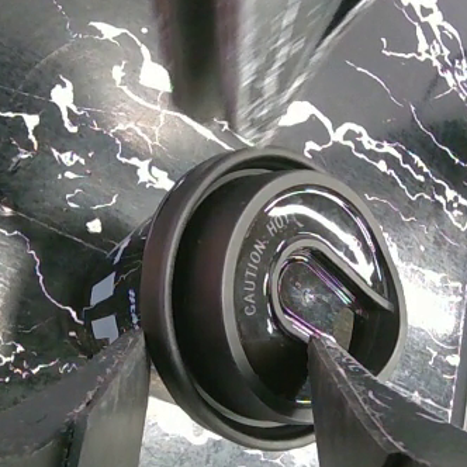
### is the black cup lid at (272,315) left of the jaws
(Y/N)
N.

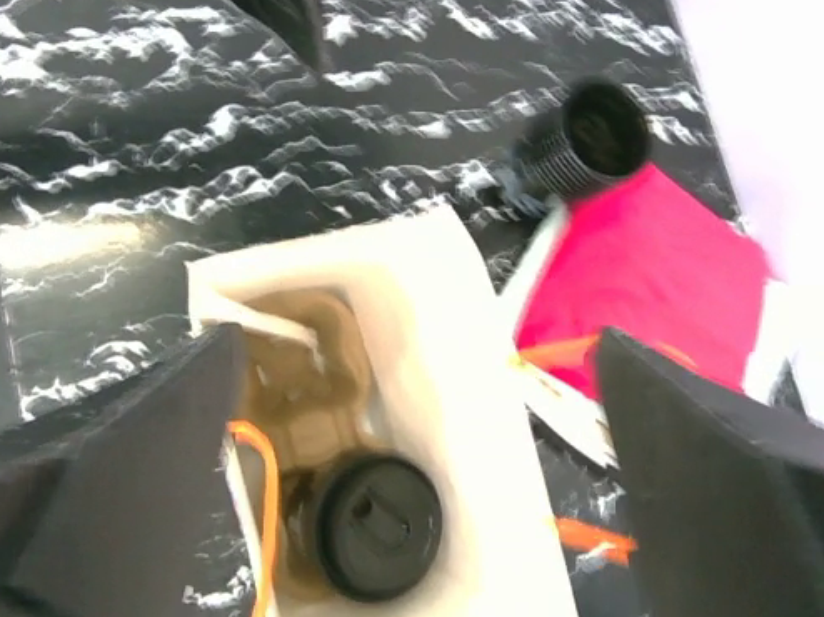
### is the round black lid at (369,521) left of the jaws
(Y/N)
Y.

